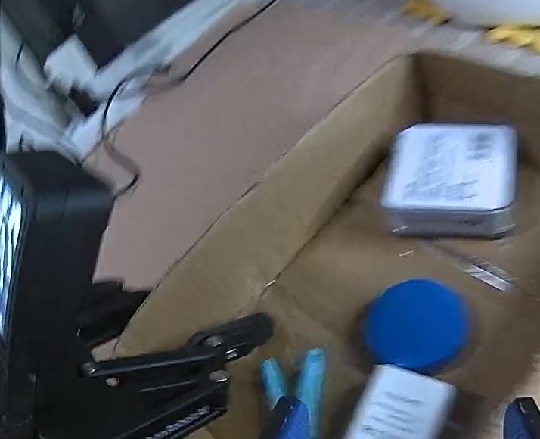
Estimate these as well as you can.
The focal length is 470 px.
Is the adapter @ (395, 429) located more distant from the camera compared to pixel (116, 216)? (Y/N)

N

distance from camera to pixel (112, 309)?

0.233 meters

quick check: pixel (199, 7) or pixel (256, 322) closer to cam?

Pixel (256, 322)

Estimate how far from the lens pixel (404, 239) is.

0.262 meters

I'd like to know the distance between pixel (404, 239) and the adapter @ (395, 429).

0.119 meters

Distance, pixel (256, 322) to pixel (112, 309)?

0.078 meters

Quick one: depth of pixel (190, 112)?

0.468 meters

